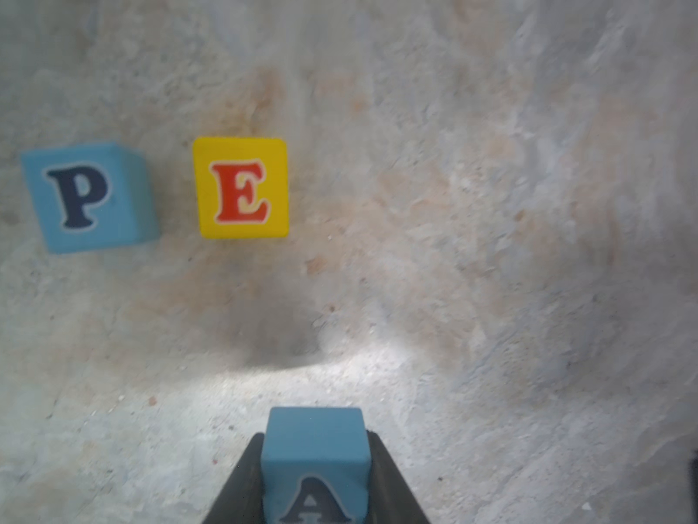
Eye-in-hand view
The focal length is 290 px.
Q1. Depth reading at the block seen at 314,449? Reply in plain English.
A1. Close to 0.075 m.

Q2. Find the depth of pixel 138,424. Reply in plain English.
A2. Approximately 0.112 m.

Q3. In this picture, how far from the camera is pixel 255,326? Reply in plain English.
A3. Its depth is about 0.116 m.

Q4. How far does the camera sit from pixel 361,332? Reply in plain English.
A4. Maybe 0.128 m.

